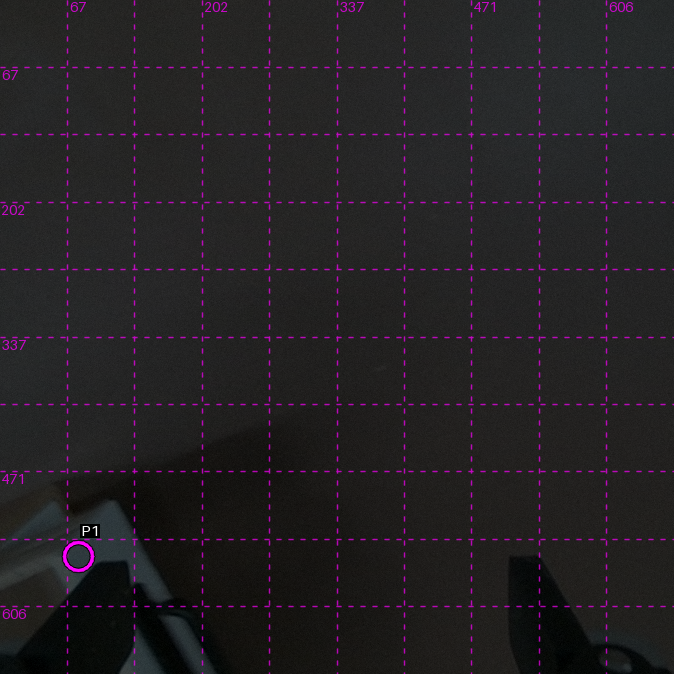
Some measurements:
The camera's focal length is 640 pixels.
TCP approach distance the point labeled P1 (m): 0.23
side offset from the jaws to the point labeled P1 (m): left by 0.17
